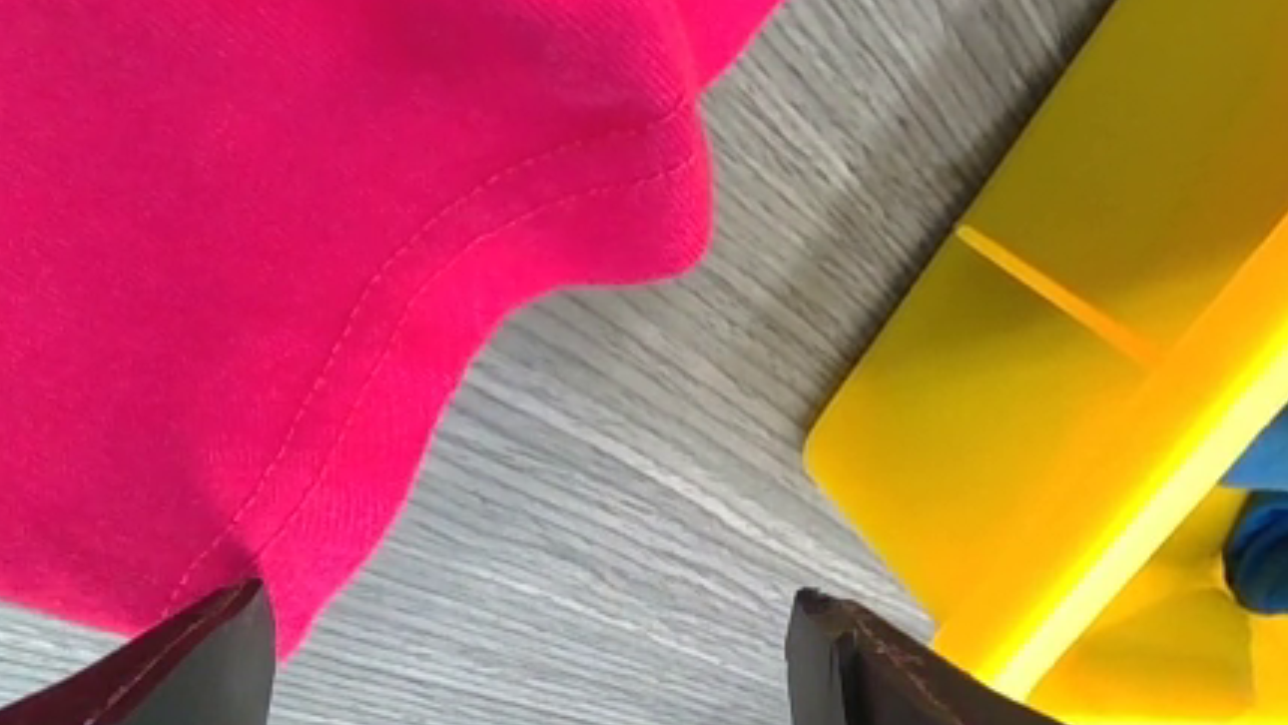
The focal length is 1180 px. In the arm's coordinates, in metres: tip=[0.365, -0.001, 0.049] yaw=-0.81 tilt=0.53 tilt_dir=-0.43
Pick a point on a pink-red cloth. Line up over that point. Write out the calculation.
Pink-red cloth: pixel (94, 133)
Going straight down, the gripper lands at: (429, 470)
Gap right in the image ≈ -0.035 m
Gap up in the image ≈ 0.061 m
Image right, in the arm's axes = (cos(yaw), sin(yaw)) = (cos(-0.81), sin(-0.81)) = (0.689, -0.724)
Image up, in the arm's axes = (-sin(yaw), cos(yaw)) = (0.724, 0.689)
Move = gap right × image right + gap up × image up = -0.035 × (0.689, -0.724) + 0.061 × (0.724, 0.689) = (0.020, 0.067) m
New position = tip + move = (0.365, -0.001) + (0.020, 0.067) = (0.385, 0.066) m
Distance to move = √(0.020² + 0.067²) = 0.070 m
Already lined up (within 0.02 m)? 0.070 ≥ 0.02, so no
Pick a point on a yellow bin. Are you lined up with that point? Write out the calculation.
Yellow bin: pixel (1280, 115)
Going straight down, the gripper lands at: (429, 470)
Gap right in the image ≈ 0.103 m
Gap up in the image ≈ 0.051 m
Image right, in the arm's axes = (cos(yaw), sin(yaw)) = (cos(-0.81), sin(-0.81)) = (0.689, -0.724)
Image up, in the arm's axes = (-sin(yaw), cos(yaw)) = (0.724, 0.689)
Move = gap right × image right + gap up × image up = 0.103 × (0.689, -0.724) + 0.051 × (0.724, 0.689) = (0.108, -0.039) m
New position = tip + move = (0.365, -0.001) + (0.108, -0.039) = (0.473, -0.040) m
Distance to move = √(0.108² + (-0.039)²) = 0.115 m
Lined up (within 0.02 m)? 0.115 ≥ 0.02, so no
